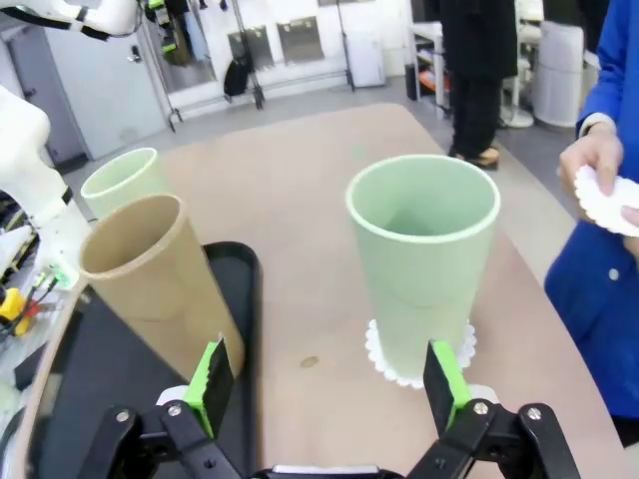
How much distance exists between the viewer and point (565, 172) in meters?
0.287

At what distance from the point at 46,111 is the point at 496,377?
5.252 m

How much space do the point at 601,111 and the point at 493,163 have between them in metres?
1.857

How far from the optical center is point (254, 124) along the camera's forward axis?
10.582ft

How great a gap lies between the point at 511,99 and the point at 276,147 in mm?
2556

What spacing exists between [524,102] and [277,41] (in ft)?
8.228

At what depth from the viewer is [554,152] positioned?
6.834 ft

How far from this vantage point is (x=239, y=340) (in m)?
0.310

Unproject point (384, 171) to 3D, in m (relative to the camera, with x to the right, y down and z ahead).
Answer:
(0.040, -0.051, 0.224)

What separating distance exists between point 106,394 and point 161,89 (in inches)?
154.18

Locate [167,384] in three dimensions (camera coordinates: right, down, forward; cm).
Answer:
(-14.7, 12.7, 30.6)

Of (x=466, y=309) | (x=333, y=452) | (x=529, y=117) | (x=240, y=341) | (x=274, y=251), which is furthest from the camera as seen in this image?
(x=529, y=117)

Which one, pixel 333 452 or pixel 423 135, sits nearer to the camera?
pixel 333 452

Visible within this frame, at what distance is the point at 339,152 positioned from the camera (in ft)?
1.934

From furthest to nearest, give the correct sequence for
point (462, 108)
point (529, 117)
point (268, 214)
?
point (529, 117) > point (462, 108) > point (268, 214)

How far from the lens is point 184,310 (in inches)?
8.99

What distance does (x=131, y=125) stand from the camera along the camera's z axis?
3.545 meters

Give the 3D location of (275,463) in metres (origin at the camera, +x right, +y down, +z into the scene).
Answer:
(-0.036, 0.163, 0.242)

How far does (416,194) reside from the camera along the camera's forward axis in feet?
0.772

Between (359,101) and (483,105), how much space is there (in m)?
1.646

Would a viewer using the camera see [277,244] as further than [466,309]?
Yes

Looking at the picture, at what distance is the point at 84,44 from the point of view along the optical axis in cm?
283.1

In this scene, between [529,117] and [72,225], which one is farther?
[529,117]
